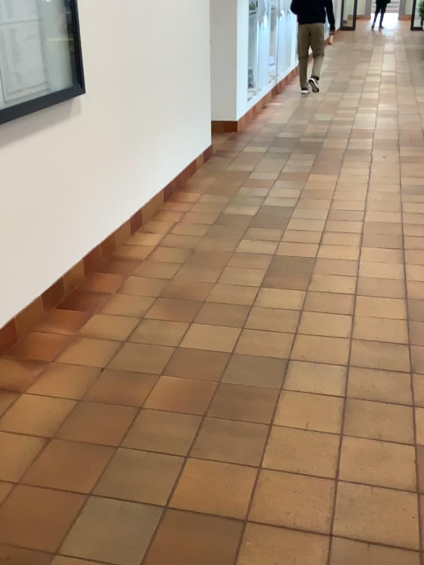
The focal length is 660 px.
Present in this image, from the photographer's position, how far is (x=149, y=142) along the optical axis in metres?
4.69

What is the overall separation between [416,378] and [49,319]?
173 cm

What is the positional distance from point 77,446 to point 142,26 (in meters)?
3.07

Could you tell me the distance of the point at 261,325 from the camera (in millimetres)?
3155

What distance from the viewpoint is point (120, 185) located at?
4.20 meters

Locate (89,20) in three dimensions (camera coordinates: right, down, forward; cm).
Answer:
(-65, -140, 355)

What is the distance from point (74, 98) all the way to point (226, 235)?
1.36 meters

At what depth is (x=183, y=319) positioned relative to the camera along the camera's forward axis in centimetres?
323

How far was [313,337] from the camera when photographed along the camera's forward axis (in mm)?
3035

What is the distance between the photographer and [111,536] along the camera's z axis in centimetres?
191

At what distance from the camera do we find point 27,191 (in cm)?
305

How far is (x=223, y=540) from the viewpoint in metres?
1.90

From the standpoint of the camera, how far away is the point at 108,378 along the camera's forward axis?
274cm

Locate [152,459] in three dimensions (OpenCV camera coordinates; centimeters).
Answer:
(-20, 60, 225)

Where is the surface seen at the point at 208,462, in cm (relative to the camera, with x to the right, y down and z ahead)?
(-1, 61, 223)

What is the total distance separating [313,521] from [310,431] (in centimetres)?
46

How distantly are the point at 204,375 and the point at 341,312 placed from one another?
88cm
